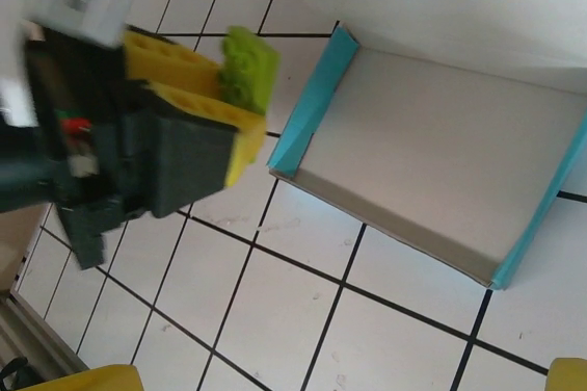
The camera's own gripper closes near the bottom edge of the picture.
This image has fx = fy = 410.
Query: State the up/down offset of the box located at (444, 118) from the gripper's pointing line in the gripper's own frame. Roughly is fine.
Result: up: 15 millimetres
Query: What direction, left or right, puts the gripper in line with the box?
A. left B. right
Result: B
Query: tcp to the box along the approach axis, how far
A. 231 millimetres B. 504 millimetres C. 341 millimetres D. 156 millimetres
Result: A
